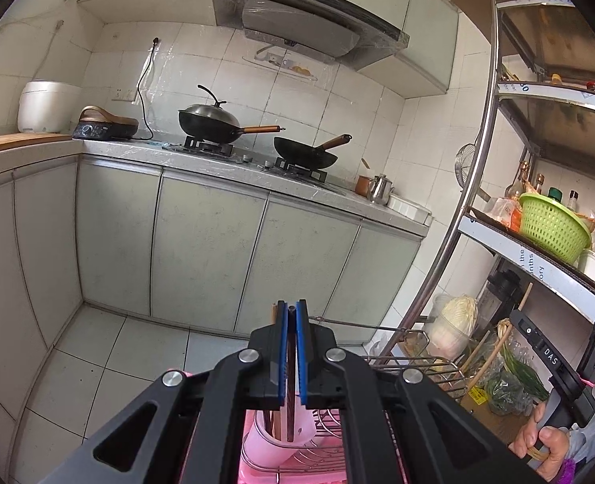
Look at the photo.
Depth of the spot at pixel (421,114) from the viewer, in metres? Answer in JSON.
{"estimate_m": 1.21}
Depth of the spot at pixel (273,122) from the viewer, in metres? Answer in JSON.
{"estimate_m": 1.27}
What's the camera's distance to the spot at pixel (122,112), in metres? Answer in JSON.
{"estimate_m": 0.99}
